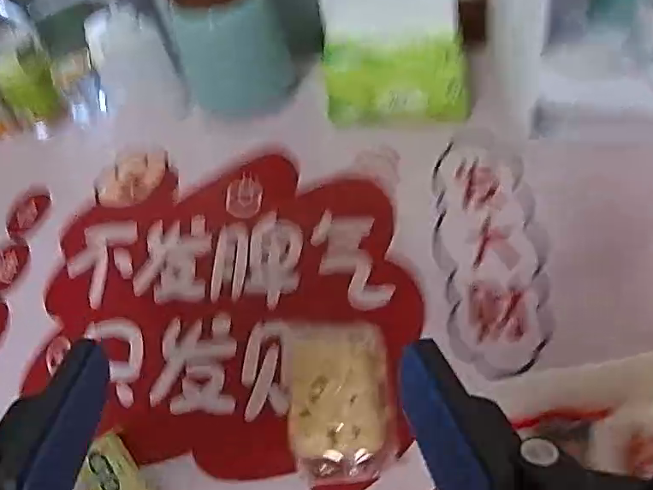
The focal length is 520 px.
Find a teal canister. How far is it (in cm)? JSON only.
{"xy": [235, 44], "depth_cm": 46.1}
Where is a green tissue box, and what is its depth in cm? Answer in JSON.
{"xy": [394, 56], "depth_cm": 43.8}
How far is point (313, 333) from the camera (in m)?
0.345
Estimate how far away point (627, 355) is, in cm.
29.4
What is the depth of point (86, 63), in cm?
55.7
